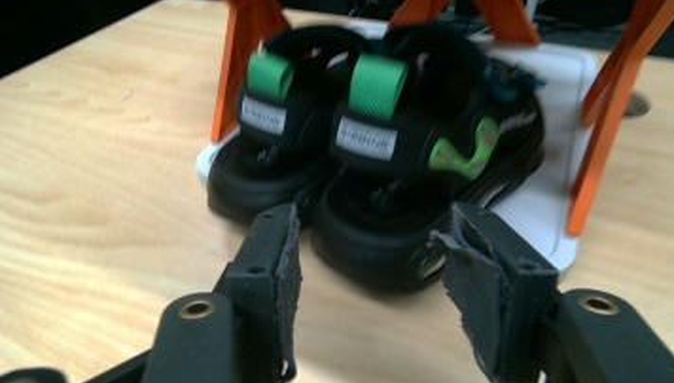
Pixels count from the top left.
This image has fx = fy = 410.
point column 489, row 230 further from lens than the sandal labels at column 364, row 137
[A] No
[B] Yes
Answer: A
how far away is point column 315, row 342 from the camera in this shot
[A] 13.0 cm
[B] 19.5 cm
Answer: B
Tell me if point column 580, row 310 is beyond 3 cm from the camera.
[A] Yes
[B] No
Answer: A
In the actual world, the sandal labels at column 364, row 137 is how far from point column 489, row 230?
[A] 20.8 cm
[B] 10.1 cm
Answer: B
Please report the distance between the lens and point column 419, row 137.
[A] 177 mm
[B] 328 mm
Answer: A
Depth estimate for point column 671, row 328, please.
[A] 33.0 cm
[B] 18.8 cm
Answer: B
